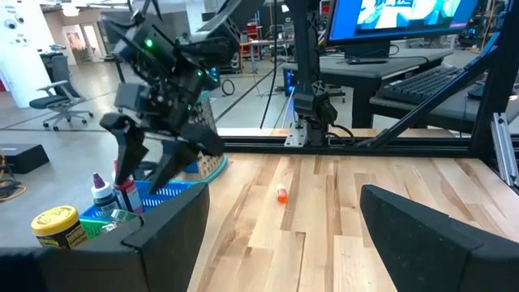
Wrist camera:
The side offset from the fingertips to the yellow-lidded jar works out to 0.27 meters left.
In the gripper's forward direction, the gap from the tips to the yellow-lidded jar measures 0.18 meters.
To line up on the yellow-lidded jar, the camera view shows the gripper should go down.
